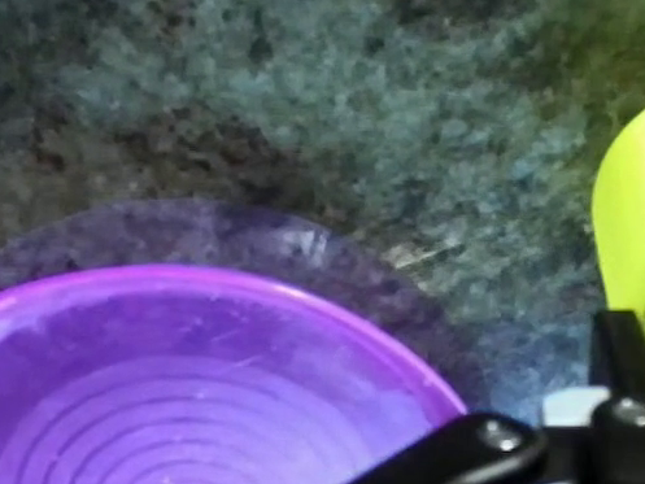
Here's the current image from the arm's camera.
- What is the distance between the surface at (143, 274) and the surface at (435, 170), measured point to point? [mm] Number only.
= 77
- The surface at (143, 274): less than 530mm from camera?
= Yes
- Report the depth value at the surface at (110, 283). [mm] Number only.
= 247
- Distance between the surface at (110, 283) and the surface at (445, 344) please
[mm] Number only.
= 90
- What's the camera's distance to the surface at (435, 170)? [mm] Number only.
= 245
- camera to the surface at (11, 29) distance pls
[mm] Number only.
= 236
